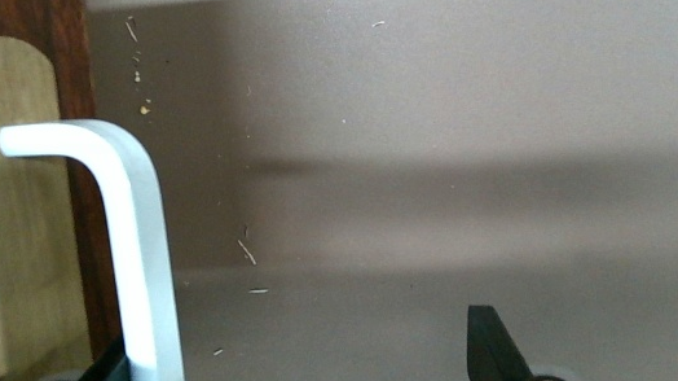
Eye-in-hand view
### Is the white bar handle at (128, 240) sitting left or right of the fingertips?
Left!

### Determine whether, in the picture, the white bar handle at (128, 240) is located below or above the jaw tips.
Above

